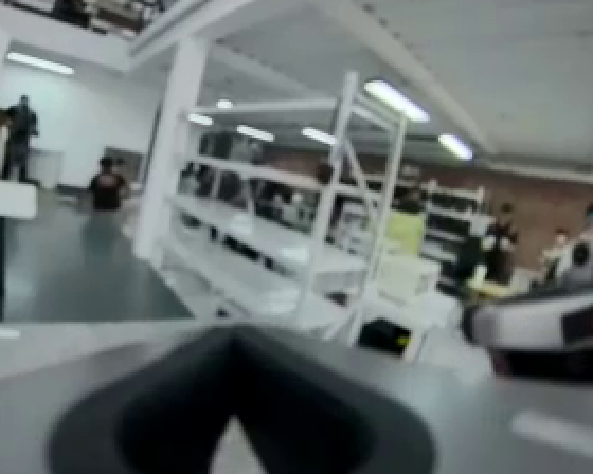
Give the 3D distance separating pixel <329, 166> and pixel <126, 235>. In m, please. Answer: Around 3.048 meters.
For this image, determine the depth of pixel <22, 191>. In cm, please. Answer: Roughly 138.2 centimeters.
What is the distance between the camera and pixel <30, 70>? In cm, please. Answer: Around 373.9 centimeters.
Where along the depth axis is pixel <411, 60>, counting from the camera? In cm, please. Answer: Estimated at 277.0 centimeters.
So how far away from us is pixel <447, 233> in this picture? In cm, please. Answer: That's 609.7 centimeters.
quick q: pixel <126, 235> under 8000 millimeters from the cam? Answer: Yes.
